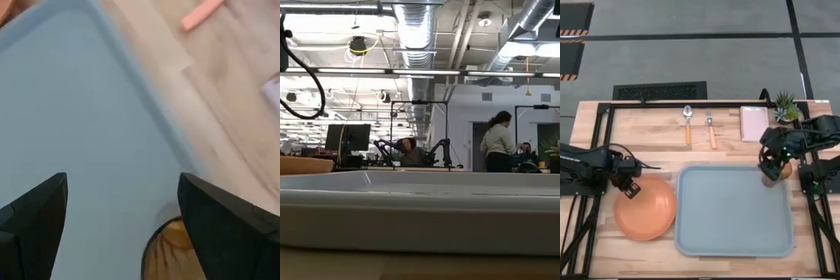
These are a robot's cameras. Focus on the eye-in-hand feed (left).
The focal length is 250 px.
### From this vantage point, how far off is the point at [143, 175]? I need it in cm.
35.8

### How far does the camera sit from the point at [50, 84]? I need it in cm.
37.6

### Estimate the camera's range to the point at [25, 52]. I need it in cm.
38.4

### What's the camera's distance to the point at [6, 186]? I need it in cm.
36.7

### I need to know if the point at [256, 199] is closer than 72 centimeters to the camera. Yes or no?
yes

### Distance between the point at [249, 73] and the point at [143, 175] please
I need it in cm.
19.9

